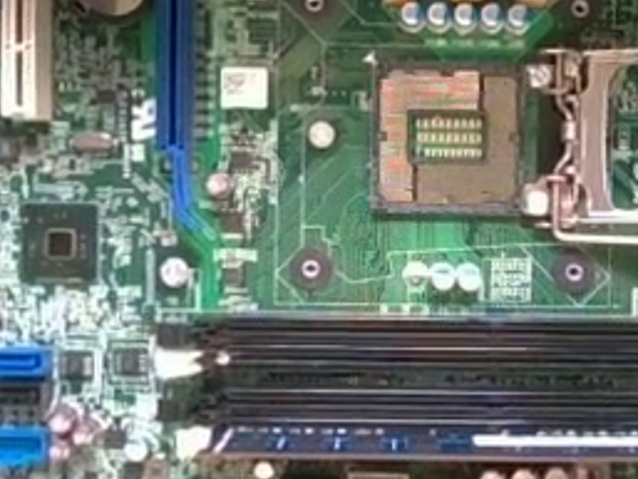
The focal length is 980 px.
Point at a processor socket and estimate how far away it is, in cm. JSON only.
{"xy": [450, 132], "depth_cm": 28.0}
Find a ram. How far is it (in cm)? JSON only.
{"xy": [450, 435], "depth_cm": 27.2}
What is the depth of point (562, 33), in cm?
28.0
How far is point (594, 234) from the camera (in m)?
0.28
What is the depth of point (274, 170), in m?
0.28
